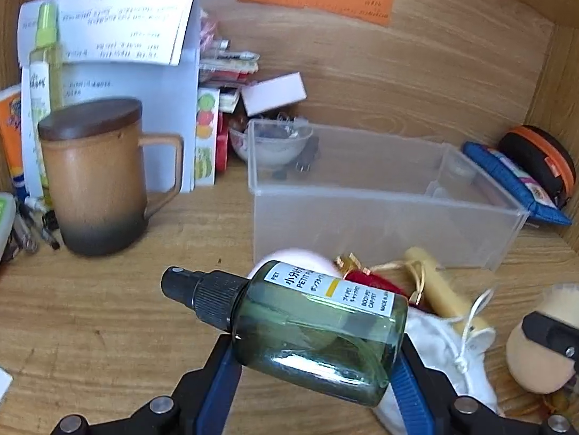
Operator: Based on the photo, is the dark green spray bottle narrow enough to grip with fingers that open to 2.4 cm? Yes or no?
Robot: no
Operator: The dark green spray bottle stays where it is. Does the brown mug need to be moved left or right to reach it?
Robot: right
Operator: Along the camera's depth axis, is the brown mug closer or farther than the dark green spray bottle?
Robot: farther
